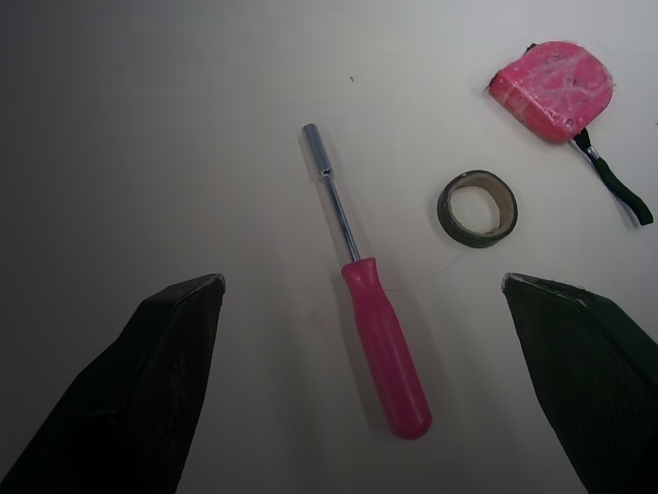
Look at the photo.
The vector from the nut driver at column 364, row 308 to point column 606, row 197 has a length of 16.4 cm.
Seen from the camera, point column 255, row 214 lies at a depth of 23.0 cm.
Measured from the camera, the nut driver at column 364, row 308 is 20.0 cm away.
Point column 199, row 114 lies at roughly 24.9 cm from the camera.
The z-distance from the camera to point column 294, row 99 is 25.4 cm.
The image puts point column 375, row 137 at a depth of 24.6 cm.
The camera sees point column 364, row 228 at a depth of 22.9 cm.
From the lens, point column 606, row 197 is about 23.7 cm away.
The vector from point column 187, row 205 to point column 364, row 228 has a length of 10.2 cm.
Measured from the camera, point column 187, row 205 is 23.0 cm away.
